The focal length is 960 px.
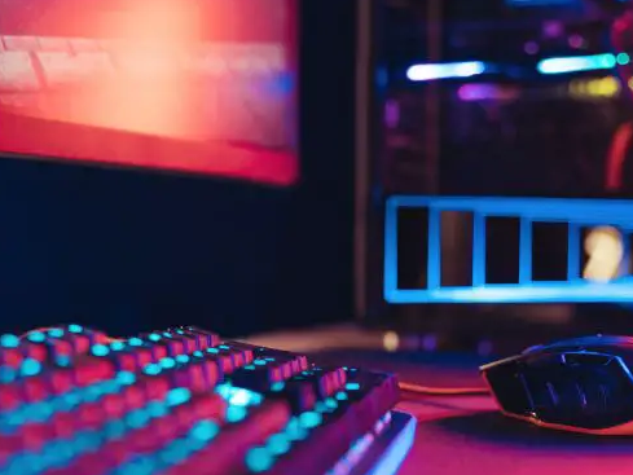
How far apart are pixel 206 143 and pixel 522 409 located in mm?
416

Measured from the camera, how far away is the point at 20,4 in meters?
0.66

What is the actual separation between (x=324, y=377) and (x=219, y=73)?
52cm

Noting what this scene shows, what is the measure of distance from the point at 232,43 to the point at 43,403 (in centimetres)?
67

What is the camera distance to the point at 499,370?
68 cm

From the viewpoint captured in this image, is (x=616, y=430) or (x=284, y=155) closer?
(x=616, y=430)

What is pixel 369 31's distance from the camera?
126 centimetres

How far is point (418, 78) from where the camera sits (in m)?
1.23

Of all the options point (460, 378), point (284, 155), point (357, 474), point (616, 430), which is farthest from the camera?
point (284, 155)

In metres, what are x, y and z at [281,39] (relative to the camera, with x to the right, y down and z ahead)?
(-0.04, -0.23, 1.12)

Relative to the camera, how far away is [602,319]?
1138 millimetres

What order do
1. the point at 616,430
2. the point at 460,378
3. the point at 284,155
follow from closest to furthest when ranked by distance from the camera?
1. the point at 616,430
2. the point at 460,378
3. the point at 284,155

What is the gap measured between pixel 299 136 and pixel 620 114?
1.19ft

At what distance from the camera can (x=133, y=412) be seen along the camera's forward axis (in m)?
0.41

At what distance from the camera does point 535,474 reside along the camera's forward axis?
528mm

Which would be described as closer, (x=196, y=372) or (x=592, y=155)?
(x=196, y=372)

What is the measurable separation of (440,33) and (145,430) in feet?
3.05

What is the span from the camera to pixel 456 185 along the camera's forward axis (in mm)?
1214

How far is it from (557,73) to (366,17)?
0.82 feet

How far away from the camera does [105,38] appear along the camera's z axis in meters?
0.77

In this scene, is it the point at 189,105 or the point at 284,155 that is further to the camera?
the point at 284,155

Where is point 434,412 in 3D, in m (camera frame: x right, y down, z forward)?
(0.08, 0.12, 0.70)

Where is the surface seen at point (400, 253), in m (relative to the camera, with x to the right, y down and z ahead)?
(0.10, 0.02, 1.24)
